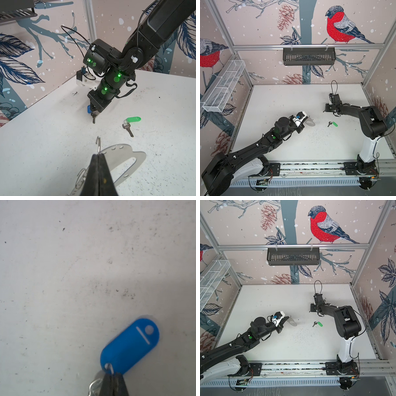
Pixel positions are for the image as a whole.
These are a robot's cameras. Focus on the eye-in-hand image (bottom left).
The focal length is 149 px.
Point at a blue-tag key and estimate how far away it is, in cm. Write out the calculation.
Location: (130, 346)
Opposite edges: (103, 370), (155, 324)
Apparent size = sqrt((155 - 103)**2 + (370 - 324)**2) = 69 px
Actual size ~ 5.0 cm
Depth = focal length * actual size / apparent size = 149 * 5.0 / 69 = 10.8 cm
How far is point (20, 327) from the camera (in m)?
0.129
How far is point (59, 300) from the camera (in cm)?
12.7
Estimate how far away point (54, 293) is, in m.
0.129
